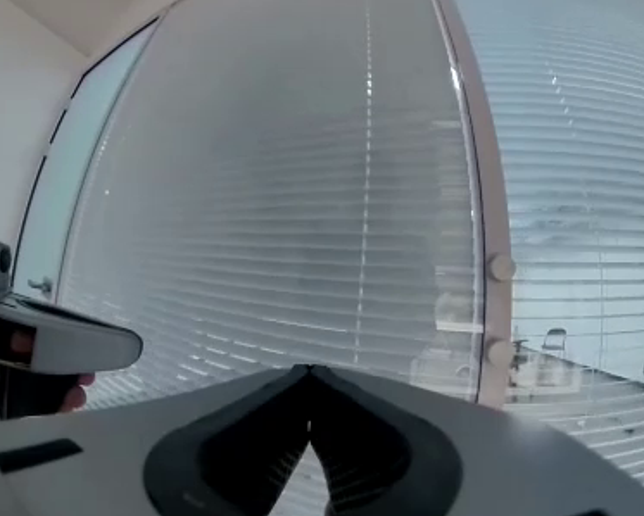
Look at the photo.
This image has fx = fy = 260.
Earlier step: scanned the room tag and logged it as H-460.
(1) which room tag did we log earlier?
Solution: The logged room tag was H-460.
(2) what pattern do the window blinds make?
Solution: thin horizontal stripes
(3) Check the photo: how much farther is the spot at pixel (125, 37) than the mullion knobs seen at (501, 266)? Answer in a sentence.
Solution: In this image, the spot at pixel (125, 37) is behind the mullion knobs seen at (501, 266) by roughly 58.3 cm.
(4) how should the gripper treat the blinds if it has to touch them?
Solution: Use a light touch and avoid pressing on the thin slats, since they can bend.
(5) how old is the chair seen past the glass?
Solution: can't tell its age from a photo
